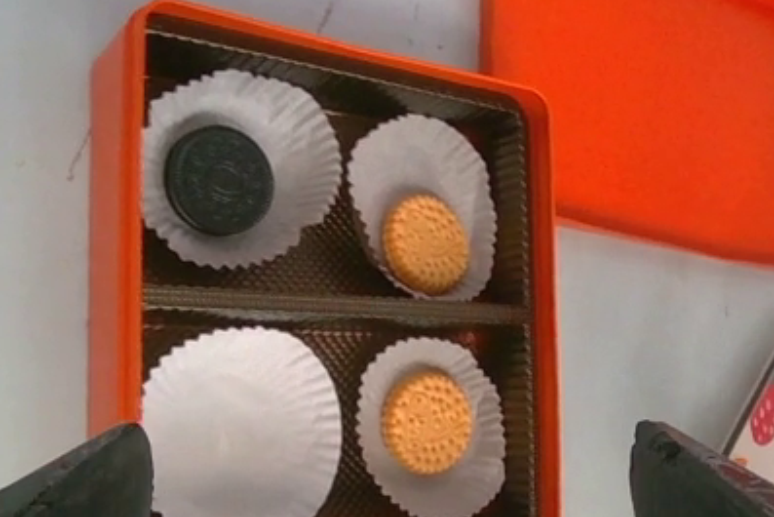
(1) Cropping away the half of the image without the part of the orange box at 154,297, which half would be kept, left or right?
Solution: left
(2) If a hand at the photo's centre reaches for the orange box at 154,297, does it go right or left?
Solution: left
